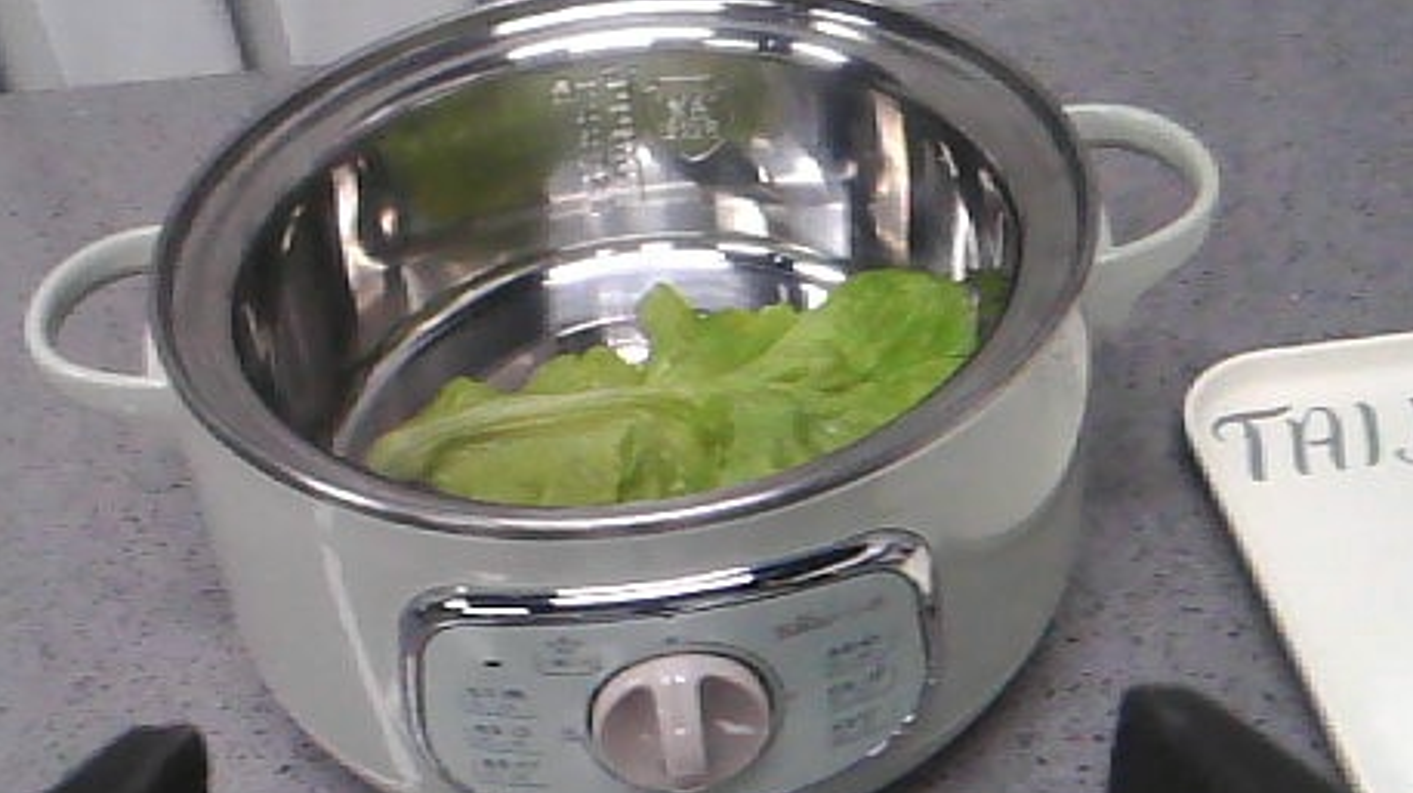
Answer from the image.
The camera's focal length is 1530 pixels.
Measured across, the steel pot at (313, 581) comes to 10 inches.
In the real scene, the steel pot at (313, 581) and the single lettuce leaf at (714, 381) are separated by 5 inches, point to point.
